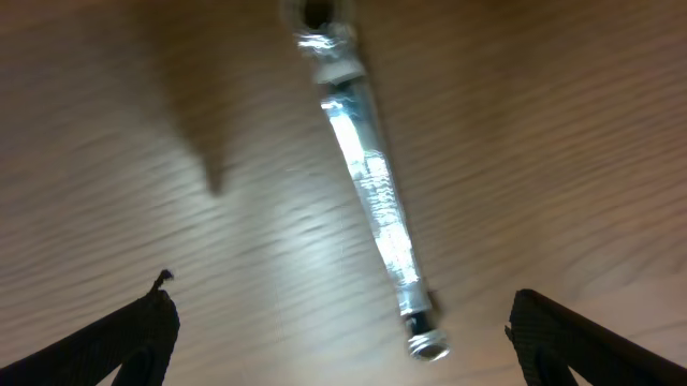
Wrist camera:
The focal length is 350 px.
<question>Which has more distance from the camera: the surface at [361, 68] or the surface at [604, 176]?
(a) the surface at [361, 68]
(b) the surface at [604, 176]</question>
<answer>b</answer>
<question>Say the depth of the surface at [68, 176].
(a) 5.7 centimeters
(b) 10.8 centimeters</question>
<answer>b</answer>
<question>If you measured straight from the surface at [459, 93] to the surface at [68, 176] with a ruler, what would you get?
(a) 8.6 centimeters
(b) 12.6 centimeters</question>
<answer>b</answer>
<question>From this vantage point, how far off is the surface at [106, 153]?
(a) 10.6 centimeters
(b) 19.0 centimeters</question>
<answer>a</answer>
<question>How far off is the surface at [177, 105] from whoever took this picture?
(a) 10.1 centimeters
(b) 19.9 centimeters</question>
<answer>a</answer>
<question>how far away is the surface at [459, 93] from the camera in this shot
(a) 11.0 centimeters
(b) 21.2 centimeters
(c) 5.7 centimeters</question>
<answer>a</answer>
